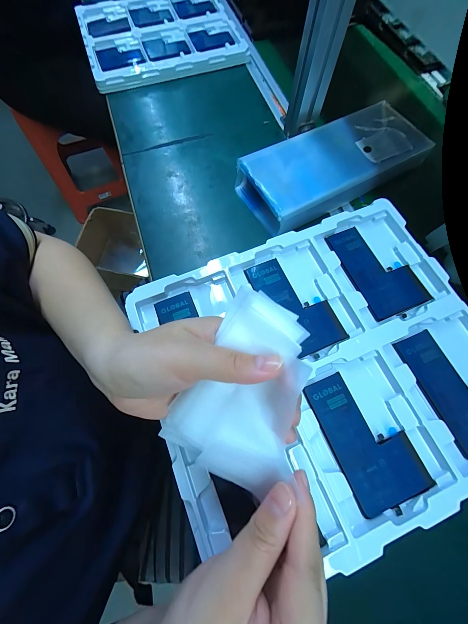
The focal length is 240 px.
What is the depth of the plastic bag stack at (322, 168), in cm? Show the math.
Edge pixels: (244, 203), (421, 131)
Actual size ≈ 31.4 cm
Size in the image = sqrt((421 - 244)^2 + (203 - 131)^2) = 191 px
Distance = focal length * actual size / size in the image = 240 * 31.4 / 191 = 39.5 cm
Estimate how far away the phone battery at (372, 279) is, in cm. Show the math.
Edge pixels: (352, 227), (406, 311)
Actual size ≈ 10.9 cm
Size in the image = sqrt((406 - 352)^2 + (311 - 227)^2) = 100 px
Distance = focal length * actual size / size in the image = 240 * 10.9 / 100 = 26.2 cm
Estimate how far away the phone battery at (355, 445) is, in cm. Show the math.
Edge pixels: (336, 372), (401, 504)
Actual size ≈ 12.8 cm
Size in the image = sqrt((401 - 336)^2 + (504 - 372)^2) = 147 px
Distance = focal length * actual size / size in the image = 240 * 12.8 / 147 = 20.9 cm
